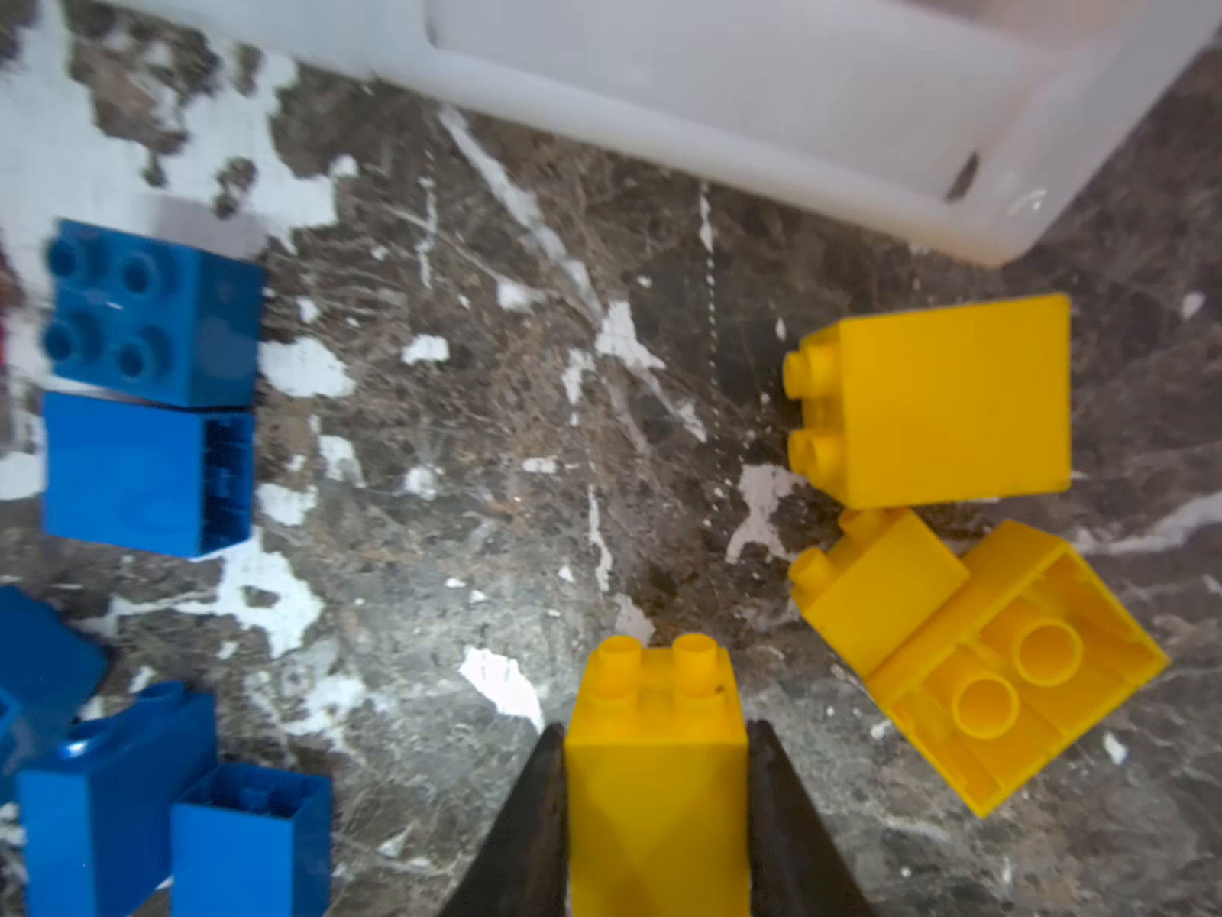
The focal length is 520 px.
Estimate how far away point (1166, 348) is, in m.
0.12
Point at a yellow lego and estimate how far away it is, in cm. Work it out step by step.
Location: (934, 396)
Edge pixels: (922, 311), (940, 501)
Span in the image = sqrt((940 - 922)^2 + (501 - 311)^2) = 191 px
Actual span ≈ 3.2 cm
Depth = focal length * actual span / span in the image = 520 * 3.2 / 191 = 8.7 cm
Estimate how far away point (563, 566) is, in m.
0.13
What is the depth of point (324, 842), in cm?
13.9
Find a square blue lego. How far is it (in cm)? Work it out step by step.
Location: (150, 472)
Edge pixels: (138, 549), (152, 406)
Span in the image = sqrt((152 - 138)^2 + (549 - 406)^2) = 144 px
Actual span ≈ 3.2 cm
Depth = focal length * actual span / span in the image = 520 * 3.2 / 144 = 11.6 cm
